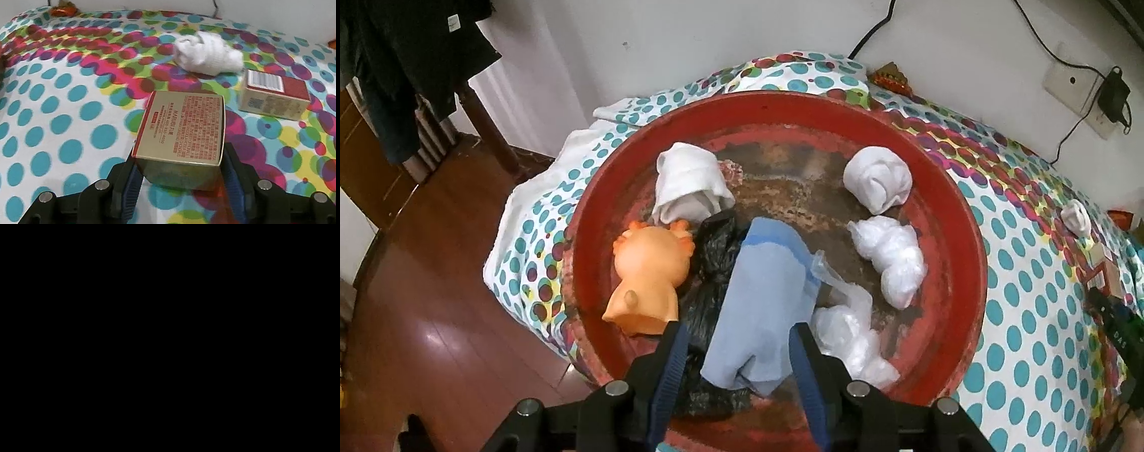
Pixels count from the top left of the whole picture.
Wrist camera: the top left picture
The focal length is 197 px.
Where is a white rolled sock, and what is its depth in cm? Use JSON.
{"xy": [207, 57], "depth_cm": 18.5}
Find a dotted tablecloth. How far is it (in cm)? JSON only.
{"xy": [55, 135], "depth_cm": 15.2}
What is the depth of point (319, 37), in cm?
25.9
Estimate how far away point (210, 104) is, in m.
0.104
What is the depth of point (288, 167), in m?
0.132
